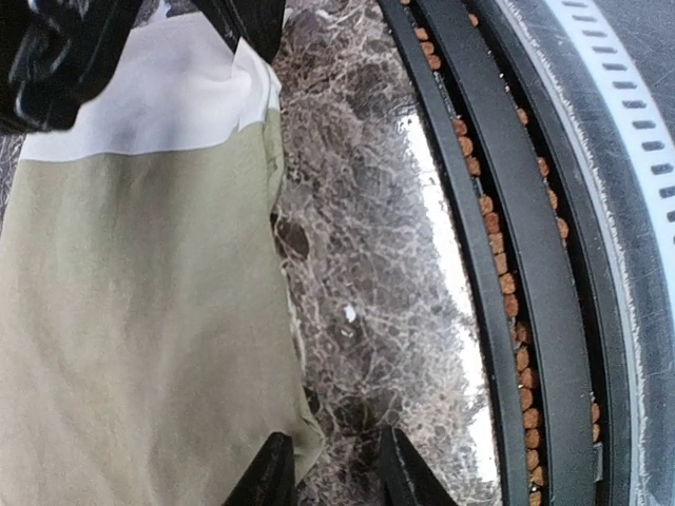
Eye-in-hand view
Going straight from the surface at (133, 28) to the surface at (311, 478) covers 233 millimetres.
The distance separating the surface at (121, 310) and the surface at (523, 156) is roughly 164 millimetres.
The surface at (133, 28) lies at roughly 155 millimetres from the camera.
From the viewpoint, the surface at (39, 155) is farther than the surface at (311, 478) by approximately 30 millimetres.
